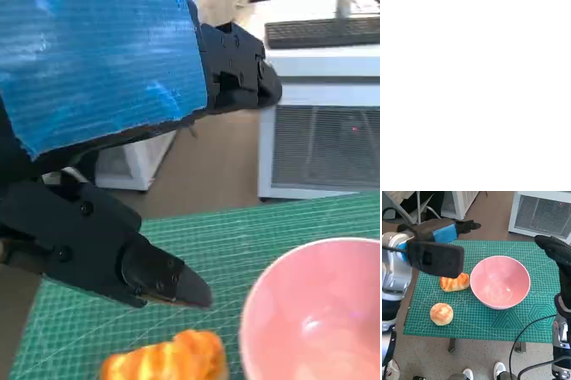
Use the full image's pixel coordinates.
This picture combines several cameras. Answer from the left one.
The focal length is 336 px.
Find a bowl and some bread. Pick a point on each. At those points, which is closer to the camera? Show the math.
Bowl: at (370, 327), depth ≈ 33.0 cm
Bread: at (163, 371), depth ≈ 29.0 cm
Depths: 29.0 < 33.0
Closer: bread
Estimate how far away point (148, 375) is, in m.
0.289
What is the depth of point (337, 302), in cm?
33.9
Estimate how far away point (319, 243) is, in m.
0.315
